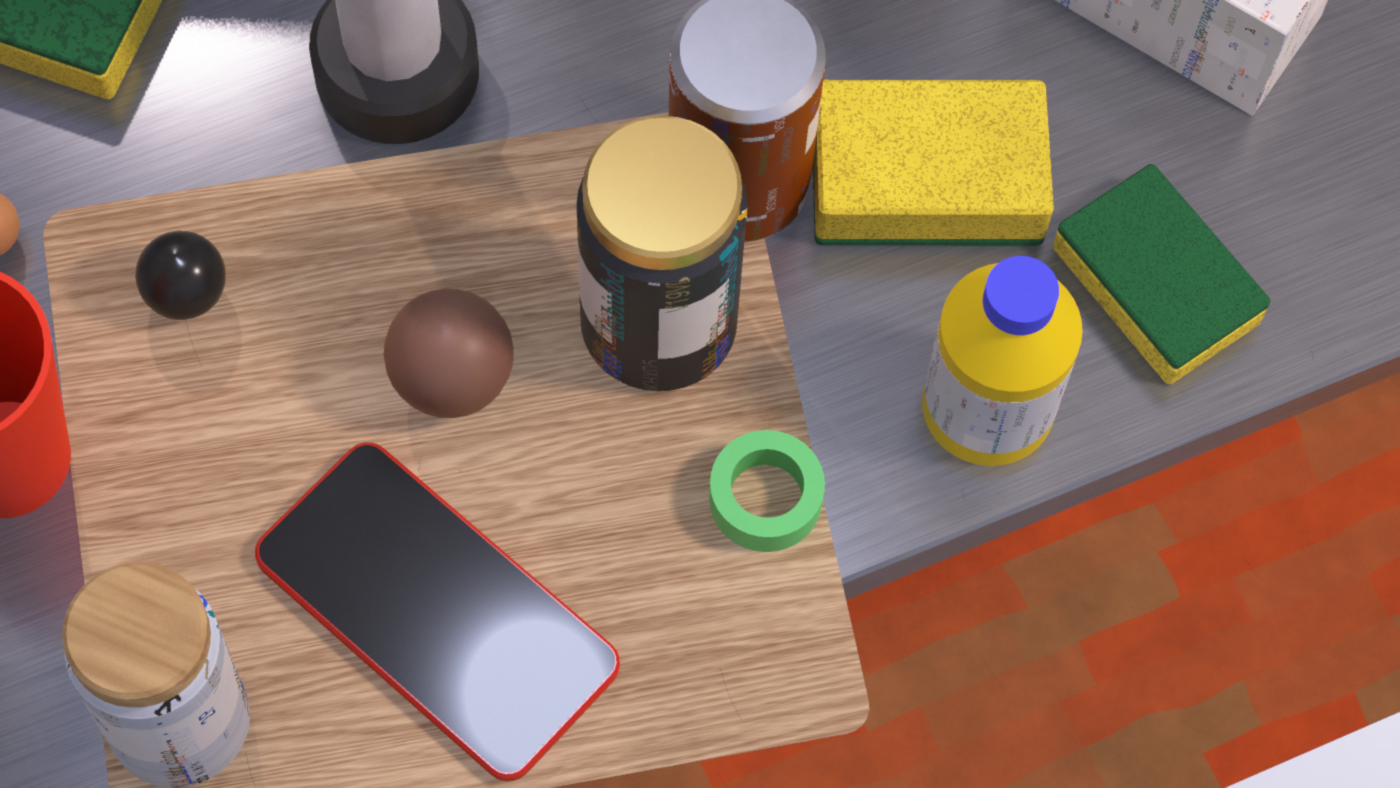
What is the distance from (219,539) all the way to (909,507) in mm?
302

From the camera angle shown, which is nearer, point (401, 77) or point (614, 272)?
point (614, 272)

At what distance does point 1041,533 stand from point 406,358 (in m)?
1.07

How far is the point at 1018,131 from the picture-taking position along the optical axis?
4.309 feet

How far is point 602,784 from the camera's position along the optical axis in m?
2.15

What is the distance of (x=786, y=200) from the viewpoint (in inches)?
51.13

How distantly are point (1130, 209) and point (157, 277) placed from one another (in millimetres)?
435

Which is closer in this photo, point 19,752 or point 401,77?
point 19,752

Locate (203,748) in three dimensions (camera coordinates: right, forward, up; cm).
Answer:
(-20.2, 118.1, -14.4)

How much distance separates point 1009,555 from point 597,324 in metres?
1.03

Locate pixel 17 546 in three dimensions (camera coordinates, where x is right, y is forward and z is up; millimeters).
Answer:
(-297, 1262, -66)

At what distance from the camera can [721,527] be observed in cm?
126.8

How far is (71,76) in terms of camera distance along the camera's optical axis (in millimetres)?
1337

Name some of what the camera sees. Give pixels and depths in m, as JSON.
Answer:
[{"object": "can", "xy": [754, 97], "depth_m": 1.218}, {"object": "ball", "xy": [180, 275], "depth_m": 1.272}]

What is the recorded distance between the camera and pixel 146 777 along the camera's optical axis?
1.21 meters

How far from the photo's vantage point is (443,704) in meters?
1.23

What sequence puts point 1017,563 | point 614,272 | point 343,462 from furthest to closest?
point 1017,563 → point 343,462 → point 614,272

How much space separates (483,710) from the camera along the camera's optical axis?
1229 mm
